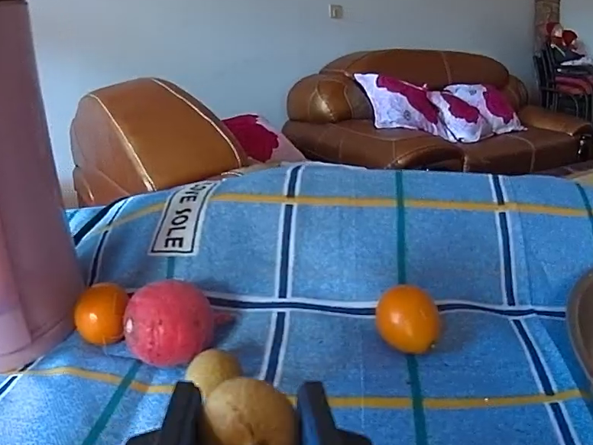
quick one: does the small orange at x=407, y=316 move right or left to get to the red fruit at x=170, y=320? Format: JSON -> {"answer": "left"}
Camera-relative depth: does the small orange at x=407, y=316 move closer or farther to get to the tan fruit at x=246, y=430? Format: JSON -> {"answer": "closer"}
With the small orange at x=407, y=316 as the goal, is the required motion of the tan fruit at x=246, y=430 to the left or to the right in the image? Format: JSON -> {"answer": "right"}
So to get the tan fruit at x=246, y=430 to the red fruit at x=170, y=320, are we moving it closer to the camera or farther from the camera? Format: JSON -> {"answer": "farther"}
